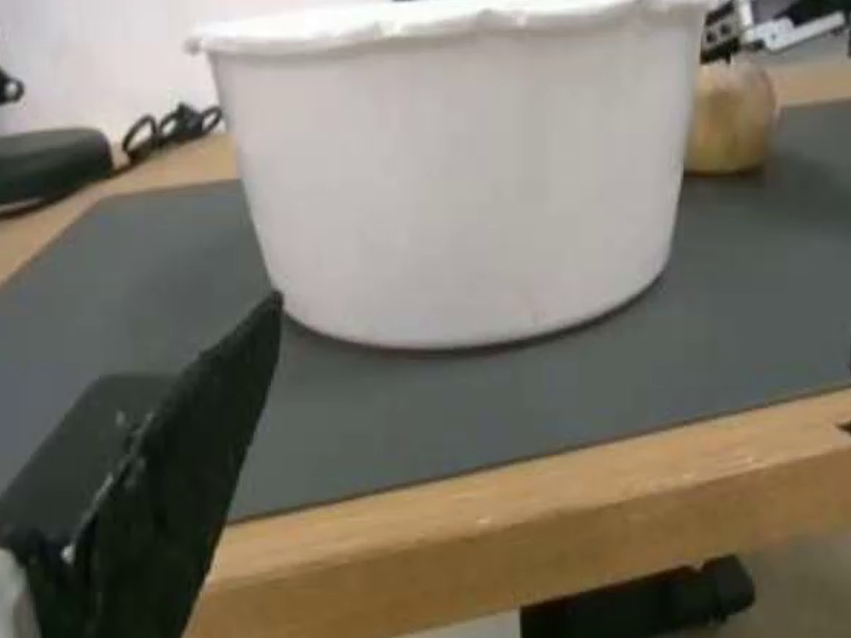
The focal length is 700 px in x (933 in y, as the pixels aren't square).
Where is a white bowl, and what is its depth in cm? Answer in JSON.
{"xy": [462, 165], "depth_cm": 23.9}
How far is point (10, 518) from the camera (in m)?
0.075
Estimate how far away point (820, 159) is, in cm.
47.4
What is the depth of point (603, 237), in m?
0.273
